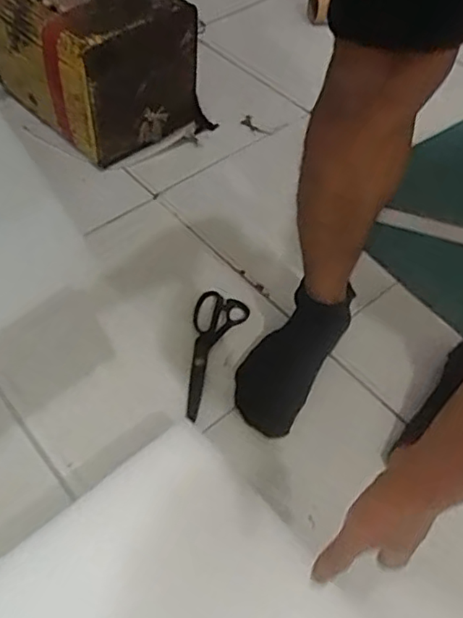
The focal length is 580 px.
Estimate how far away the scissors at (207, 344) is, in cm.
84.1
